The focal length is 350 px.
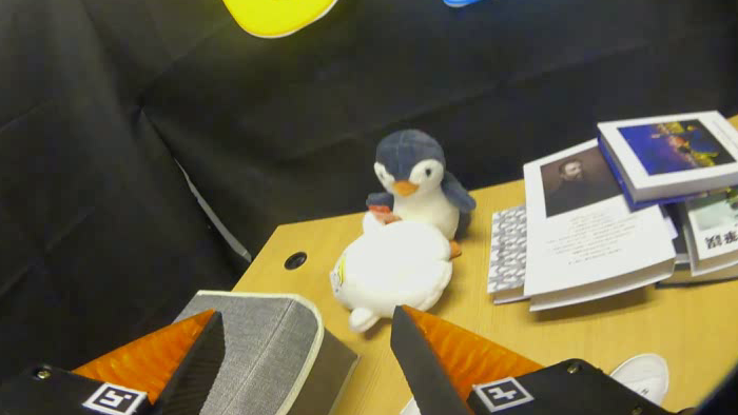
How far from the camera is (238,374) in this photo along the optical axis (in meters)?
0.310

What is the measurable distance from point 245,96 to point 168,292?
76.3 centimetres

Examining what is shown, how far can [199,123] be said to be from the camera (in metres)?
0.862

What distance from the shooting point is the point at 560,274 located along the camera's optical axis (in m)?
0.349

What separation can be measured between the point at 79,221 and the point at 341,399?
0.936m

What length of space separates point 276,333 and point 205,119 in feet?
2.456

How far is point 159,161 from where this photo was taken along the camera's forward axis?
986 mm

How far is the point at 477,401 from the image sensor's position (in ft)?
0.264

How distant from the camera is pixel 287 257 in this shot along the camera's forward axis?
78.9 centimetres

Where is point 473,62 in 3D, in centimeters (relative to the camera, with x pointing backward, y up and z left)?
(-52.4, 27.4, -19.0)

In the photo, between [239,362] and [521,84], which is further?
[521,84]

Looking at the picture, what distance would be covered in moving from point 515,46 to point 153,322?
49.47 inches

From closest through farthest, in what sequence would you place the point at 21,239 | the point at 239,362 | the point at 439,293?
1. the point at 239,362
2. the point at 439,293
3. the point at 21,239

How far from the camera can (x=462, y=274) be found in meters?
0.535

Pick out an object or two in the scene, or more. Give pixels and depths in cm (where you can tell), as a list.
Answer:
- desk (625, 334)
- grey fabric storage box (267, 381): 31.1 cm
- white plush toy (392, 269): 46.8 cm
- plush penguin (419, 186): 48.5 cm

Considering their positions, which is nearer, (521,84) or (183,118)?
(521,84)

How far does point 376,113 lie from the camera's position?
657 millimetres

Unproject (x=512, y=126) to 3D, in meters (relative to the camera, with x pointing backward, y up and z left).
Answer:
(-0.576, 0.159, -0.267)
